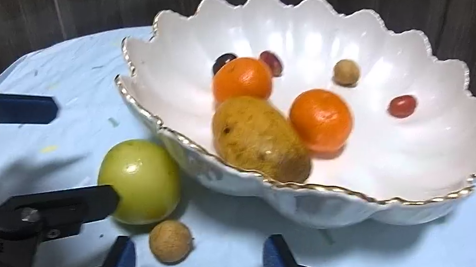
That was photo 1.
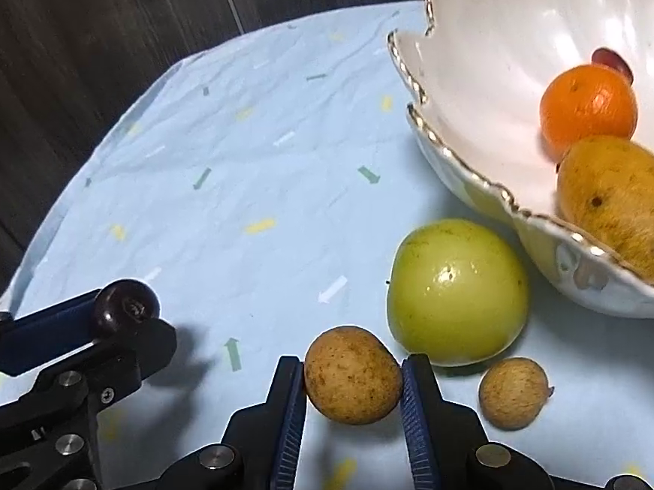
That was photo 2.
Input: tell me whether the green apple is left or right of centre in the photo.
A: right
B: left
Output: A: right
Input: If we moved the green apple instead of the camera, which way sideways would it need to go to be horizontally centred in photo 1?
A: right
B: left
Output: A: right
